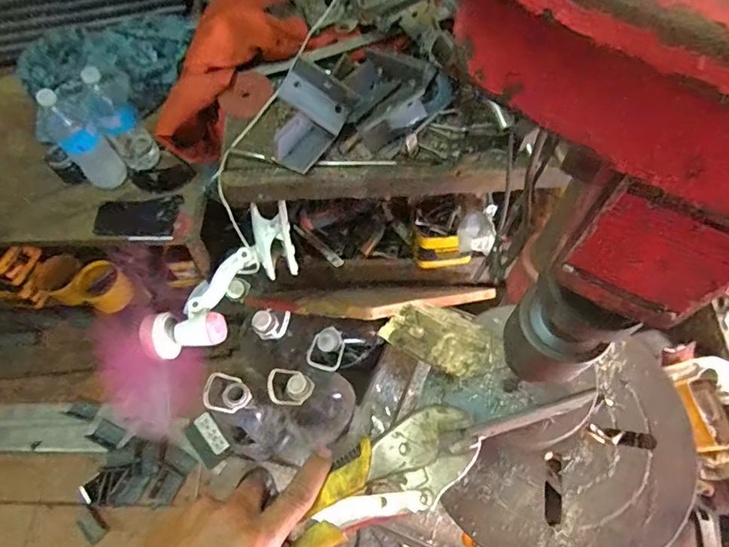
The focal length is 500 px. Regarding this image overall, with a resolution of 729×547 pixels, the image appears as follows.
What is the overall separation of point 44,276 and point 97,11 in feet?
2.115

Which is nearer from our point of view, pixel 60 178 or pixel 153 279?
pixel 60 178

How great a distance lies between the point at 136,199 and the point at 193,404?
56.8cm

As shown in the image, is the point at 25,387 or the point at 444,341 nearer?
the point at 444,341

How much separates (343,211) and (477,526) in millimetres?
696

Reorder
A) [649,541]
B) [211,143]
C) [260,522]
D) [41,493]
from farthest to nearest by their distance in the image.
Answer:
1. [41,493]
2. [211,143]
3. [649,541]
4. [260,522]

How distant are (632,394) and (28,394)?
1412 millimetres

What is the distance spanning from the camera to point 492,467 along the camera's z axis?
0.463 meters

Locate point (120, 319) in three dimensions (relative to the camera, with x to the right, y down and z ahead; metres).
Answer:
(-0.637, 0.121, 1.308)

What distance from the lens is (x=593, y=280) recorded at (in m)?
0.207

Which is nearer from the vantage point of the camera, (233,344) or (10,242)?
(10,242)

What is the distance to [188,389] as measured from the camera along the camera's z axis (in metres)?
1.331

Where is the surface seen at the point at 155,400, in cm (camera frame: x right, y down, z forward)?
(-54.6, 33.0, 130.7)

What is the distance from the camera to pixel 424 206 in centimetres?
98.7

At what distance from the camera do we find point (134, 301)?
130.5 centimetres

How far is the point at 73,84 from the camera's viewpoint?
1130 millimetres

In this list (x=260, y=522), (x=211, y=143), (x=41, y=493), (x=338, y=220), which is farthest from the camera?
(x=41, y=493)

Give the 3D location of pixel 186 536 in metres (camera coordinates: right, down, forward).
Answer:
(-0.113, 0.166, 0.318)

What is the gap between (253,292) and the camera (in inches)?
43.33

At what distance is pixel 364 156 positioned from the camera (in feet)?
2.490

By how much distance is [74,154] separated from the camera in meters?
1.032

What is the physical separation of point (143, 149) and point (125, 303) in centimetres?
42.8

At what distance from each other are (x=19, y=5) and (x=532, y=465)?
4.356 ft
